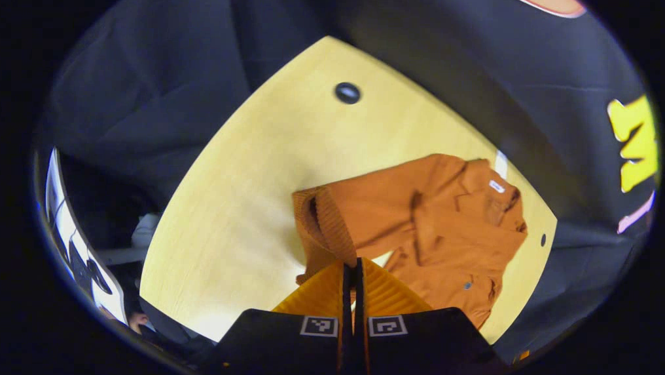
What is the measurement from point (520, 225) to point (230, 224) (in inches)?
26.08

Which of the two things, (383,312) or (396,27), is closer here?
(383,312)

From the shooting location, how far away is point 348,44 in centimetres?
38.5

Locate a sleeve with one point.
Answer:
(324, 229)

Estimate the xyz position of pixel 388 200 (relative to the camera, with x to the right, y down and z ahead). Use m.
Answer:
(0.094, 0.025, 0.342)

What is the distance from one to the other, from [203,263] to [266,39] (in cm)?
55.0

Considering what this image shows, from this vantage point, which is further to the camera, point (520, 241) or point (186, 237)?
point (520, 241)

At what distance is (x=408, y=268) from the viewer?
1.079 ft

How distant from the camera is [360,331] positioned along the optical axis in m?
0.066

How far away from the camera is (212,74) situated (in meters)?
0.418

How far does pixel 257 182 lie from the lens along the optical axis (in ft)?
1.027

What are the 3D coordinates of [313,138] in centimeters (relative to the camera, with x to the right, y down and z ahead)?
(-3.3, -9.2, 34.0)

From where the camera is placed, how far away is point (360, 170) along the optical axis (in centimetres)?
34.6

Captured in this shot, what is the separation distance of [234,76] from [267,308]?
2.044 ft

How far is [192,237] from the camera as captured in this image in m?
0.275

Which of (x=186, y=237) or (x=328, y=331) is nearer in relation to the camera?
(x=328, y=331)

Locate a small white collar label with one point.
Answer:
(496, 185)

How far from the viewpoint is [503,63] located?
17.4 centimetres

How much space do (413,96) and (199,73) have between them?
54.8 centimetres
